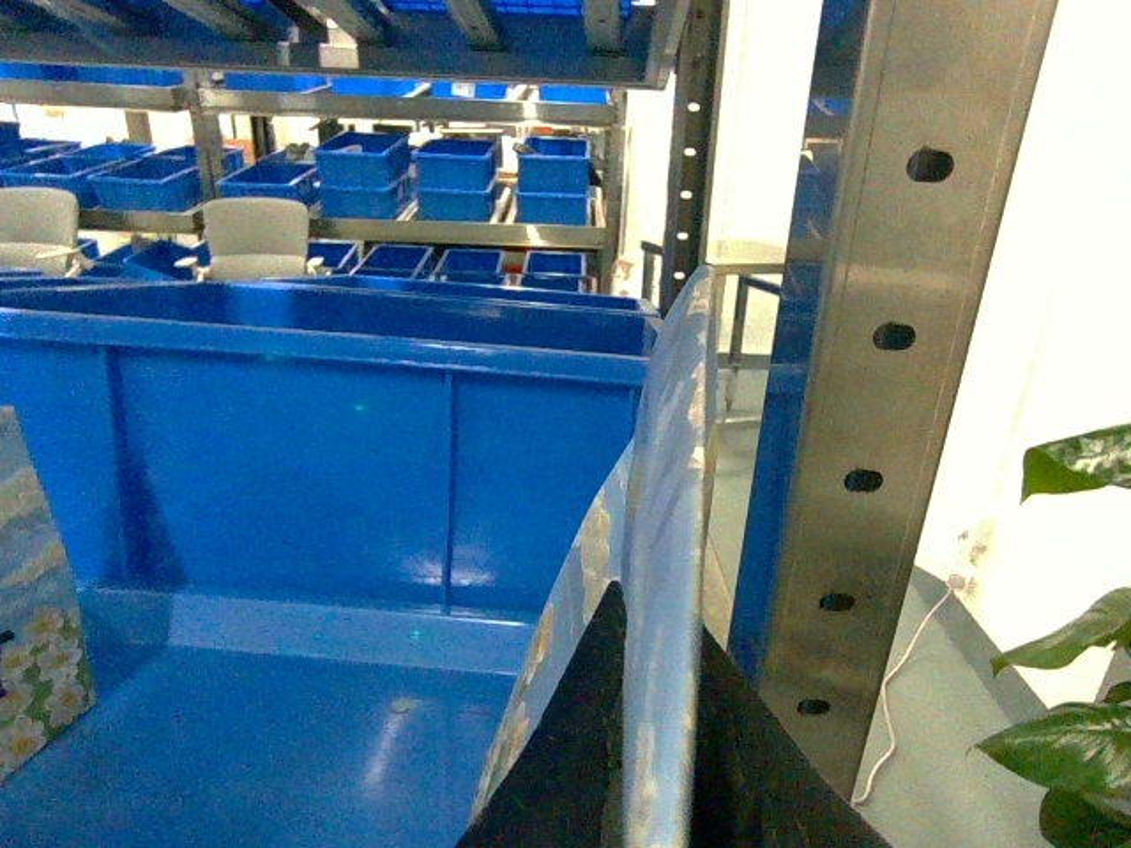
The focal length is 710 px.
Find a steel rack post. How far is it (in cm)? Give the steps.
Location: (884, 354)
Opposite edges: (809, 361), (953, 398)
Size in pixels = sqrt((953 - 809)^2 + (398 - 361)^2) = 149 px
True size: about 4.8 cm
Distance from the camera = focal length * true size / size in pixels = 710 * 4.8 / 149 = 22.9 cm
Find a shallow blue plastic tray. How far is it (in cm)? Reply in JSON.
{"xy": [265, 742], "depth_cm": 34.5}
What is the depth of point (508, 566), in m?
0.41
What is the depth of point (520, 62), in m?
0.88
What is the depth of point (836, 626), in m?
0.26
